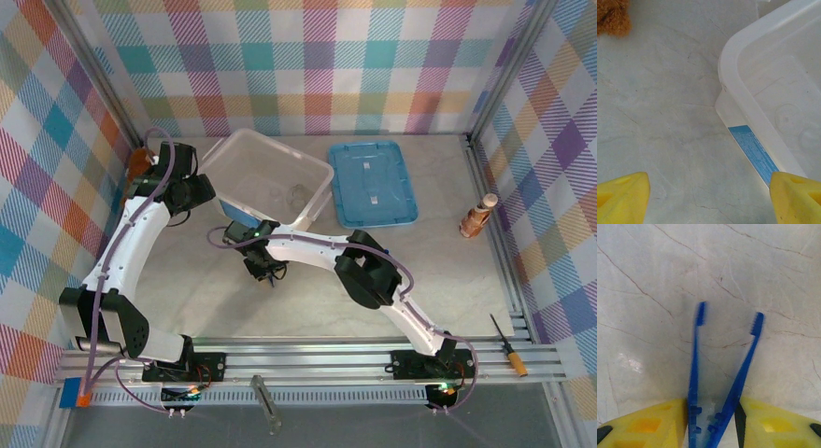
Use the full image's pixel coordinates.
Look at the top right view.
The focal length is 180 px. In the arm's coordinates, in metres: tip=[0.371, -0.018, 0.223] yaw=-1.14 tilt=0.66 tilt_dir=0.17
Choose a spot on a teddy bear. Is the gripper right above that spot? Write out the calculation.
Teddy bear: pixel (601, 16)
Going straight down, the gripper lands at: (683, 158)
Offset right in the picture: about -0.121 m
Offset up in the picture: about 0.197 m
Picture right, in the arm's axes = (cos(yaw), sin(yaw)) = (cos(-1.14), sin(-1.14)) = (0.418, -0.909)
Picture up, in the arm's axes = (-sin(yaw), cos(yaw)) = (0.909, 0.418)
Move = offset right * picture right + offset up * picture up = -0.121 * (0.418, -0.909) + 0.197 * (0.909, 0.418) = (0.128, 0.192) m
New position = tip + move = (0.371, -0.018) + (0.128, 0.192) = (0.499, 0.174) m
Length of the move = sqrt(0.128^2 + 0.192^2) = 0.231 m
Lined up (within 0.02 m)? 0.231 >= 0.02, so no
